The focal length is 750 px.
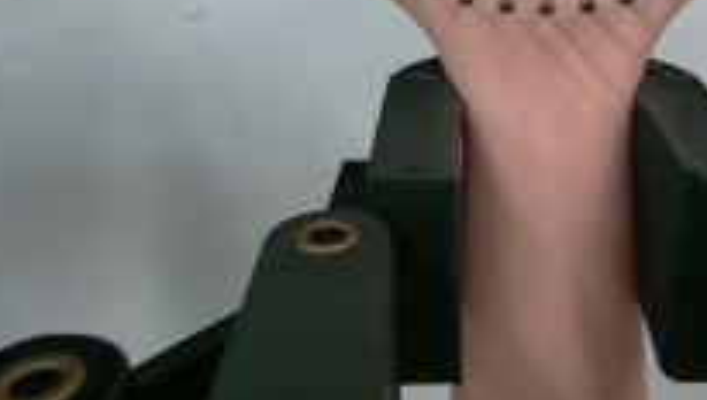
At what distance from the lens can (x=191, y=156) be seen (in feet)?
0.906

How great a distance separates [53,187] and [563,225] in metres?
0.217

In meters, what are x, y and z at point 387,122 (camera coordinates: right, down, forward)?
(0.004, -0.010, 0.092)

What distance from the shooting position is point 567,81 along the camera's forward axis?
0.308 feet

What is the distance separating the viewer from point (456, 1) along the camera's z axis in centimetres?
9.7

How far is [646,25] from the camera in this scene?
0.094 metres

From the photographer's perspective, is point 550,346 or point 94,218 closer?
point 550,346

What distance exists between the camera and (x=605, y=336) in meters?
0.092

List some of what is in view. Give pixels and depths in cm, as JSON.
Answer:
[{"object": "pink handle", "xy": [550, 243], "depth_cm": 9.2}]

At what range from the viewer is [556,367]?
0.301 ft

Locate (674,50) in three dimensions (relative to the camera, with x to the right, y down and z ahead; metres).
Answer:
(0.138, -0.064, 0.302)

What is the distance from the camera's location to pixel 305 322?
0.065 m

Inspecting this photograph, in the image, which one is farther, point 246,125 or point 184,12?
point 184,12

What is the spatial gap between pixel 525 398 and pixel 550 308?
0.038 ft

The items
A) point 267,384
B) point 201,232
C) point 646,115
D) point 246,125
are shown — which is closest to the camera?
point 267,384

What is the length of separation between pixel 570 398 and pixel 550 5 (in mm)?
50

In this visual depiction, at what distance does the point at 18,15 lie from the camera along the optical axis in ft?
1.169
